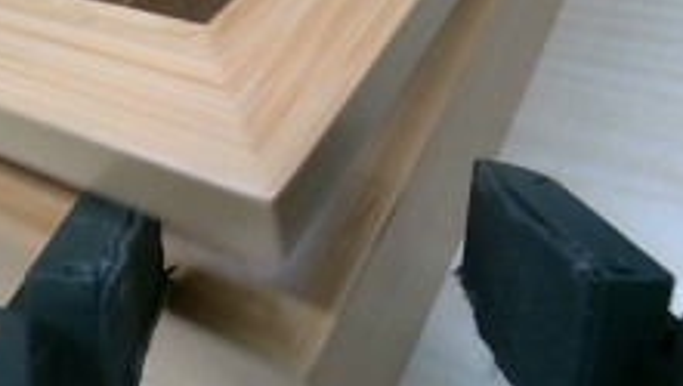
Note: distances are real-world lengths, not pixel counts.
**Question:** How far from the spot at column 149, row 159 is the spot at column 672, row 341? Roughly is fine.
**Answer:** 2 inches

**Question:** Depth of the spot at column 149, row 159 from the viewer? Roughly is fine.
**Answer:** 3 inches

**Question:** Is distance camera to the spot at column 196, row 177 smaller than 1 inch? Return a boolean.
**Answer:** false

**Question:** Which is at a greater distance from the camera, the spot at column 394, row 217 or the spot at column 672, row 341?
**Answer:** the spot at column 394, row 217

**Question:** How far apart, point to point, are the spot at column 196, row 177 and the spot at column 205, row 316? Roughly is fine.
**Answer:** 1 inch

**Question:** How far do you reckon the spot at column 394, row 217 is from the spot at column 530, row 381? Roughly is fine.
**Answer:** 1 inch

